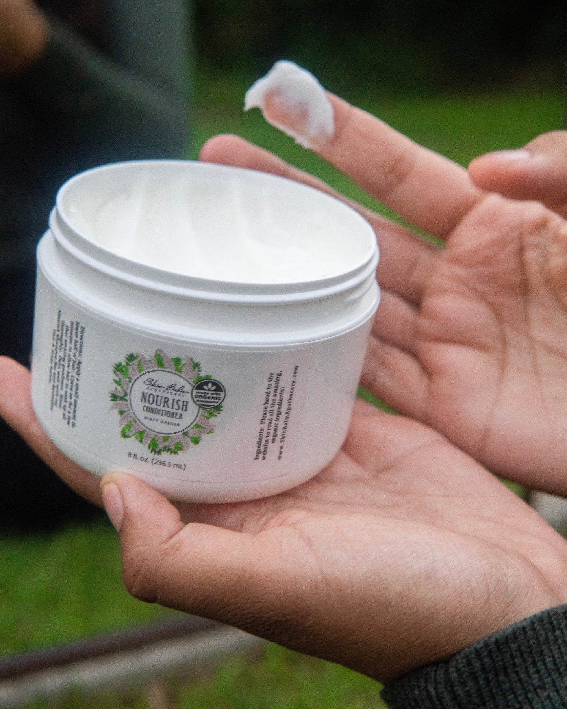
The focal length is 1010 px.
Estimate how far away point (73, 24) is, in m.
0.378
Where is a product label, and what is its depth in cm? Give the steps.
Pixel: (169, 398)
Endpoints: (32, 366), (301, 430)
Apparent size = √((301 − 32)² + (430 − 366)²) = 277 px
Real size ≈ 7.5 cm
Depth = focal length × real size / apparent size = 1010 × 7.5 / 277 = 27.3 cm
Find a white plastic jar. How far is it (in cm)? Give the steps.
Pixel: (196, 347)
Endpoints: (35, 319), (358, 375)
Apparent size = √((358 − 35)² + (375 − 319)²) = 328 px
Real size ≈ 9.0 cm
Depth = focal length × real size / apparent size = 1010 × 9.0 / 328 = 27.7 cm
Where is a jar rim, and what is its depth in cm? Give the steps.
Pixel: (208, 284)
Endpoints: (52, 230), (375, 264)
Apparent size = √((375 − 52)² + (264 − 230)²) = 325 px
Real size ≈ 8.6 cm
Depth = focal length × real size / apparent size = 1010 × 8.6 / 325 = 26.7 cm
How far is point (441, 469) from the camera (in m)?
0.337
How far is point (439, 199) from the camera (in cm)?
37.7
